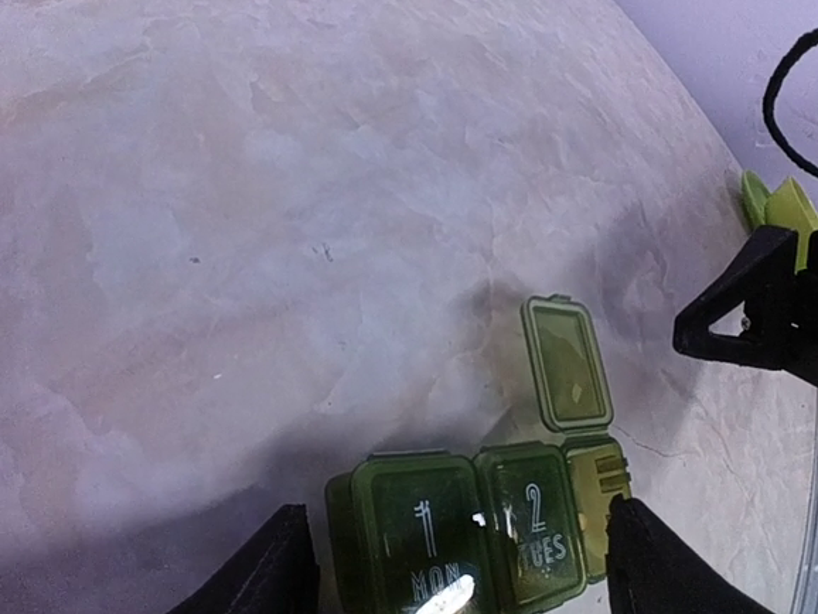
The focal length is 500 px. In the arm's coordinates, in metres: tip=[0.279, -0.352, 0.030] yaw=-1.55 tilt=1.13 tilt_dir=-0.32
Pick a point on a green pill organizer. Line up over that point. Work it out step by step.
Green pill organizer: at (491, 535)
Where the gripper would land: (460, 527)
Gap right in the picture ≈ 0.008 m
Gap up in the picture ≈ -0.002 m
Picture right, in the arm's axes = (cos(yaw), sin(yaw)) = (cos(-1.55), sin(-1.55)) = (0.021, -1.000)
Picture up, in the arm's axes = (-sin(yaw), cos(yaw)) = (1.000, 0.021)
Move = gap right · picture right + gap up · picture up = 0.008 · (0.021, -1.000) + (-0.002) · (1.000, 0.021) = (-0.002, -0.008) m
Target = tip + move = (0.279, -0.352) + (-0.002, -0.008) = (0.277, -0.360) m
Length of the move = √((-0.002)² + (-0.008)²) = 0.008 m
Lined up already (within 0.02 m)? 0.008 < 0.02, so yes
